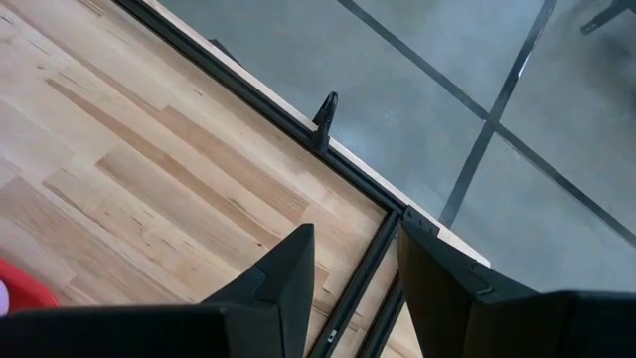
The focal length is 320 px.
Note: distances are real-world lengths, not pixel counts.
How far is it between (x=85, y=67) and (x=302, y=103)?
3.623 ft

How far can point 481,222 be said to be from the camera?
157.9 centimetres

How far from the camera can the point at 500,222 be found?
63.70 inches

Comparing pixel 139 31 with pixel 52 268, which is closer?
pixel 52 268

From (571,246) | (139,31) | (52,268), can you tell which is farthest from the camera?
(571,246)

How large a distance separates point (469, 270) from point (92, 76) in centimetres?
48.3

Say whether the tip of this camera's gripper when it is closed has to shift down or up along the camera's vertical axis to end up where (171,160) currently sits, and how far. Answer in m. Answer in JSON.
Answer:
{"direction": "up", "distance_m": 0.043}

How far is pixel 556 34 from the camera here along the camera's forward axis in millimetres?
2281

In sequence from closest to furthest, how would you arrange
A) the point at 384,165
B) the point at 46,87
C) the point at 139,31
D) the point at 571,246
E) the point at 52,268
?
the point at 52,268 < the point at 46,87 < the point at 139,31 < the point at 384,165 < the point at 571,246

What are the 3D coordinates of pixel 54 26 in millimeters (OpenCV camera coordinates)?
(-340, -193, 401)

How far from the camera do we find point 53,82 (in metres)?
0.38

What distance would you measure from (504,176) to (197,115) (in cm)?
172.1

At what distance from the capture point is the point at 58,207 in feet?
1.14

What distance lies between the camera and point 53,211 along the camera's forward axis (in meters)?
0.34

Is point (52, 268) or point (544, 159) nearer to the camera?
point (52, 268)

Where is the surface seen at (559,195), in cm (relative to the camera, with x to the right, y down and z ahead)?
(133.8, 8.7, 181.5)

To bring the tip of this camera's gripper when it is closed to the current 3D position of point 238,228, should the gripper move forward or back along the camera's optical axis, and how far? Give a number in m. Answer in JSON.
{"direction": "forward", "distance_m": 0.290}

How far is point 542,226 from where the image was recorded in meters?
1.70

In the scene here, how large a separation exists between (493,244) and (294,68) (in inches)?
50.22

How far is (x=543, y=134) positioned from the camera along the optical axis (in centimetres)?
192.3

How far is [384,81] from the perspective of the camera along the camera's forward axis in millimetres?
1657

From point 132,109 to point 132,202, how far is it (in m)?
0.12

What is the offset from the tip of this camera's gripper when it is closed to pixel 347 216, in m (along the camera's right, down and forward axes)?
(0.022, 0.032, 0.342)

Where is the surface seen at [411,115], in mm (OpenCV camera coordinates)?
(447, -328, 1644)

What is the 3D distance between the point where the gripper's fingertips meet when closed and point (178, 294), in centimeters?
32.2

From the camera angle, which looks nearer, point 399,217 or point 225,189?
point 225,189

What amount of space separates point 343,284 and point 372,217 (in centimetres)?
10.3
